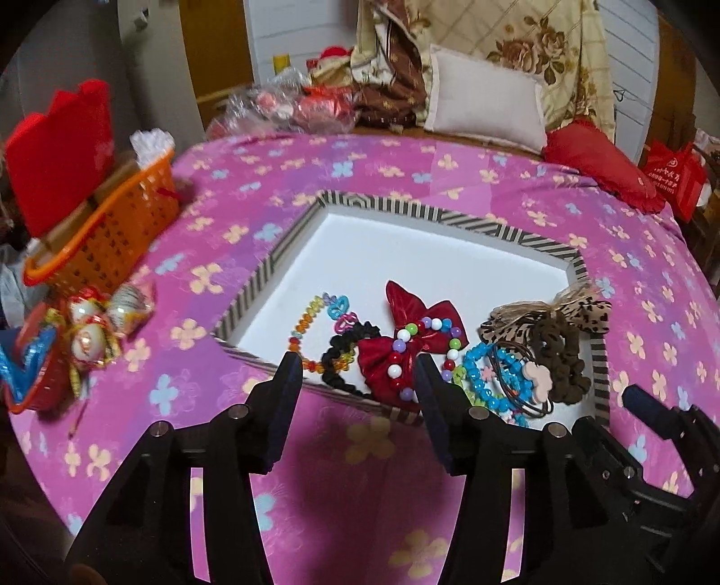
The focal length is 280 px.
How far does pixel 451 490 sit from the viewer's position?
0.496ft

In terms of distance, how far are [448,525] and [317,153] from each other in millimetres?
608

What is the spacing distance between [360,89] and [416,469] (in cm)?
91.3

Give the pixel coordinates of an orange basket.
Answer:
[112,225]

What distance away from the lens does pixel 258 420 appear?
7.4 cm

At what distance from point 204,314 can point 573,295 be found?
14.64 inches

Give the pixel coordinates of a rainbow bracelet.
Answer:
(315,324)

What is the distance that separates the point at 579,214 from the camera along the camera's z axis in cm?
36.5

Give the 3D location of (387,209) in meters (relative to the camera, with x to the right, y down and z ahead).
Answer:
(0.038, -0.101, 0.320)

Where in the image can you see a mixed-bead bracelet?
[407, 355]

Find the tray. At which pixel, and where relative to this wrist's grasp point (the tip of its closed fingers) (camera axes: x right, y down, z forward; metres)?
[288,243], offset (-0.071, -0.089, 0.152)

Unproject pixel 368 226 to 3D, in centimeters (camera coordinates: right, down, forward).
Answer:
(1.5, -8.3, 33.2)

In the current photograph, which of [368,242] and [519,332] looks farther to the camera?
[368,242]

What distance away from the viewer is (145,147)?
311 mm

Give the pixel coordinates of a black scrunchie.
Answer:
[345,347]

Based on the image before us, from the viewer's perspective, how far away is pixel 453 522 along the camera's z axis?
0.135m

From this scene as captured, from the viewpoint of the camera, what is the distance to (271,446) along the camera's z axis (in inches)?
2.71

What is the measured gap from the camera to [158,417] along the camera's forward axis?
188 millimetres

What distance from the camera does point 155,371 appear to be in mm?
219

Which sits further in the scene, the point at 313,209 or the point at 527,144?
the point at 527,144

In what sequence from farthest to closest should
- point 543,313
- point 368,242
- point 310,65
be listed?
point 310,65 > point 368,242 > point 543,313

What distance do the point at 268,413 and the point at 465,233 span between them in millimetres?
293

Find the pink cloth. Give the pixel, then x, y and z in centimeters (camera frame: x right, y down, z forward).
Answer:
(450,180), at (15.7, -19.1, 41.7)
